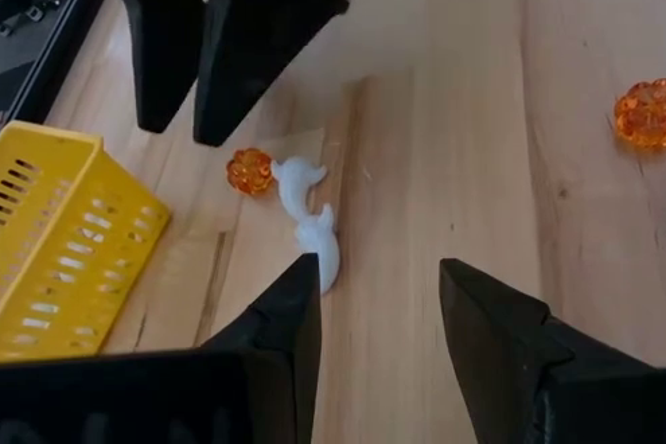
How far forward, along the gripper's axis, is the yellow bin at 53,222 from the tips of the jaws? about 6.9cm
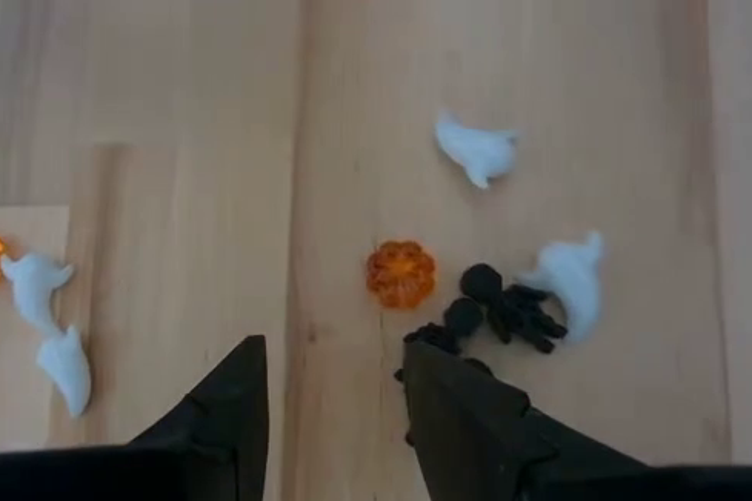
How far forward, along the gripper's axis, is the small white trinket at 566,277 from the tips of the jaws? about 4.8cm
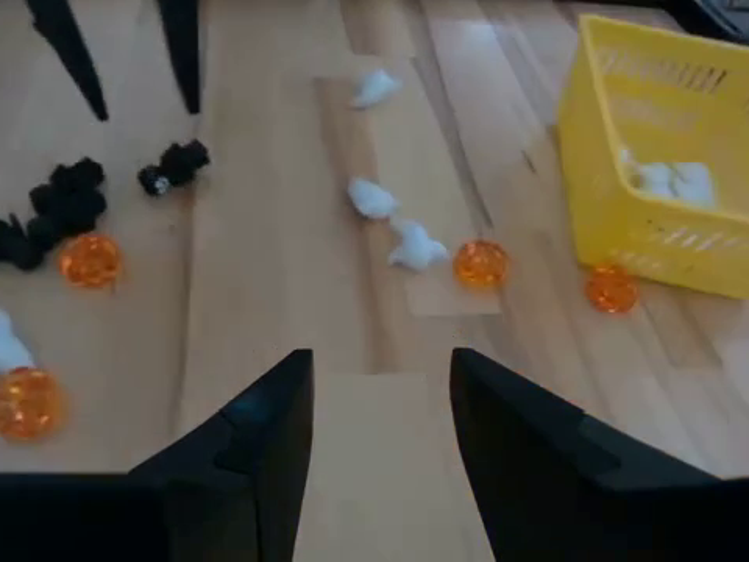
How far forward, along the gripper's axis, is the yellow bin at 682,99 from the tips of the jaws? about 22.5cm
